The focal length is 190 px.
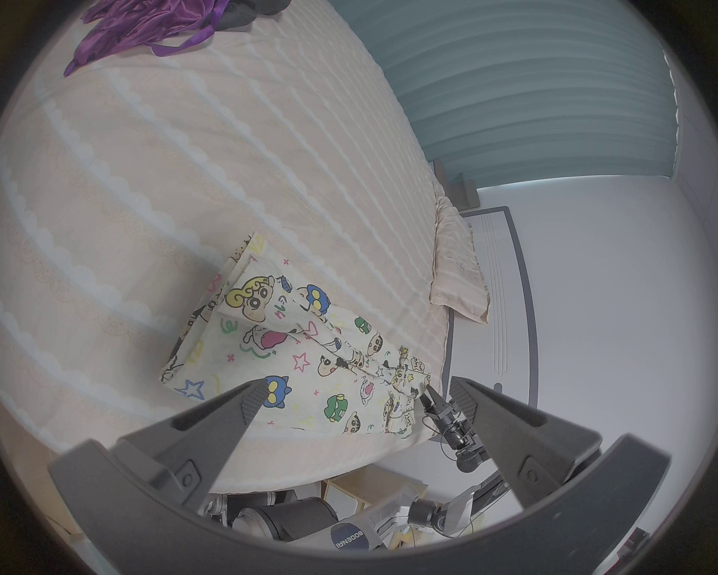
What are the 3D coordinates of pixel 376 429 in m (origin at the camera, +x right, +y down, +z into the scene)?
(0.039, 0.290, 0.343)

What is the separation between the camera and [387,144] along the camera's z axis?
0.536 m

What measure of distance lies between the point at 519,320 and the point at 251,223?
1133mm

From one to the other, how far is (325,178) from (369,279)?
0.201 meters

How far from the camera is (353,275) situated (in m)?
0.338

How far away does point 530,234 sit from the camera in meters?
0.966

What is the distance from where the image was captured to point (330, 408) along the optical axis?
0.257 meters

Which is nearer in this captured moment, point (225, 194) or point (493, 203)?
point (225, 194)

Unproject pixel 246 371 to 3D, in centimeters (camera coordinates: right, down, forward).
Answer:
(-11.0, 8.3, 16.8)

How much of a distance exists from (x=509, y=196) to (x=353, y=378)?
1.710 meters

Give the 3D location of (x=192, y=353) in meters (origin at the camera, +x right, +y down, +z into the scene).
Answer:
(-0.140, 0.056, 0.128)

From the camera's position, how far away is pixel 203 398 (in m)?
0.128

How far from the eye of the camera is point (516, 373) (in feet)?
2.237

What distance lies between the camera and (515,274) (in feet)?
2.986

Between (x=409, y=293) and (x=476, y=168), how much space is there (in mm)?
1496

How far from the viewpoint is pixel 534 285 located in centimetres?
83.2

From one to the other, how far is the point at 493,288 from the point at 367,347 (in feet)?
3.118

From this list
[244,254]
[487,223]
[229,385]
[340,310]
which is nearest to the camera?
[229,385]

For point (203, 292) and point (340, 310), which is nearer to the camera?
point (203, 292)

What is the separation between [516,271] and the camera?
0.912 m

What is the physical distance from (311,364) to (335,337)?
53mm

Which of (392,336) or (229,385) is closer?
(229,385)

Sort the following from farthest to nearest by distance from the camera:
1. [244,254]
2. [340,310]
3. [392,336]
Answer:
[392,336] > [340,310] > [244,254]
